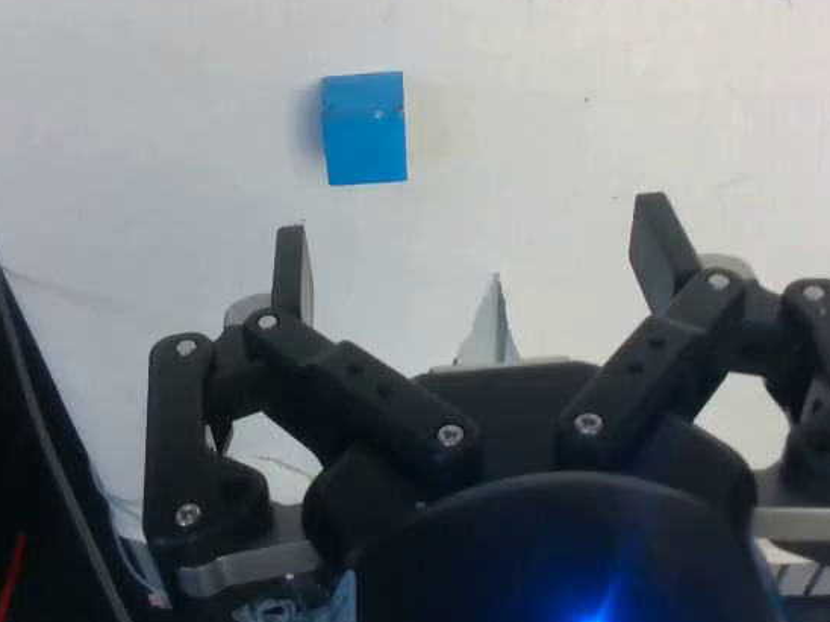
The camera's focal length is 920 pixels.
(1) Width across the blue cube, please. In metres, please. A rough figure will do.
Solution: 0.05 metres
